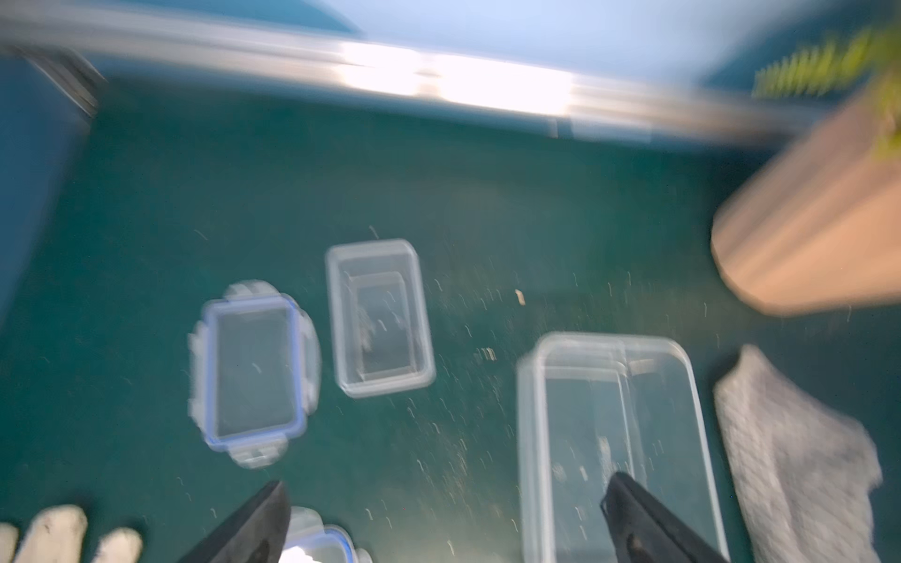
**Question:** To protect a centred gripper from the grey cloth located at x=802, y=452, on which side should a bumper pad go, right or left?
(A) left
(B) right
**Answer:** (B) right

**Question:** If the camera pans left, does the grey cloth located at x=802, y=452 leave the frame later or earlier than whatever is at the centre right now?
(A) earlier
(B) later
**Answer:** (A) earlier

